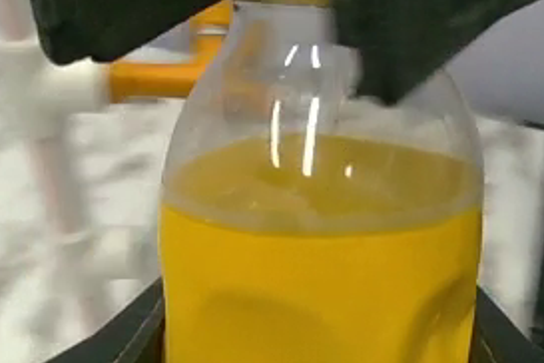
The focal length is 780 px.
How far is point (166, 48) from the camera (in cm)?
91.3
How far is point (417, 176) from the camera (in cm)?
9.7
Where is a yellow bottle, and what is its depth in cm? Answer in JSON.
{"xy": [319, 306], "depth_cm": 9.1}
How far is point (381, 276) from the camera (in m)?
0.093
